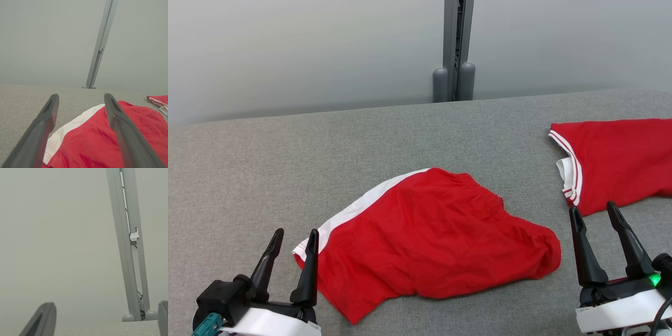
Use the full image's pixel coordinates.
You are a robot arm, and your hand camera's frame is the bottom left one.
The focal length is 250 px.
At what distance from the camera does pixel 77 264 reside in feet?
2.453

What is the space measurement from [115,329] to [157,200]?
380 mm

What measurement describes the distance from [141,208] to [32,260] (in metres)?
0.355

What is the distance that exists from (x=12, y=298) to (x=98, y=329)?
0.439 meters

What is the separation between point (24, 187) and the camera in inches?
28.57

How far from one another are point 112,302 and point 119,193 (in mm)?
320

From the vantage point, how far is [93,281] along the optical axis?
0.750 meters

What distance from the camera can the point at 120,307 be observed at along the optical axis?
2.473 ft

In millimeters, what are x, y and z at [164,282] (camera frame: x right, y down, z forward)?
(235, 91, 714)

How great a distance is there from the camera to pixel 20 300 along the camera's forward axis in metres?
0.813

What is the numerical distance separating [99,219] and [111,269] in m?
0.150

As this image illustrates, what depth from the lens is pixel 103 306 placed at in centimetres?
76.3

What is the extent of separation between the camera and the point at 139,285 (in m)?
0.735

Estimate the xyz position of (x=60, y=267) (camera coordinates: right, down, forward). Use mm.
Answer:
(-69, 47, 759)

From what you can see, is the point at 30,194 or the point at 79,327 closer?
the point at 79,327

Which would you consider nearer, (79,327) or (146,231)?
(79,327)

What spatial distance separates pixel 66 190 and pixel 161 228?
0.282m

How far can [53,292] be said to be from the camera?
0.784 metres

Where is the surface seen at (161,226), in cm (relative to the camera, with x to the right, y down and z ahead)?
(21.2, -6.9, 67.9)

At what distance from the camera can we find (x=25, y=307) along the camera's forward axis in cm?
81.6
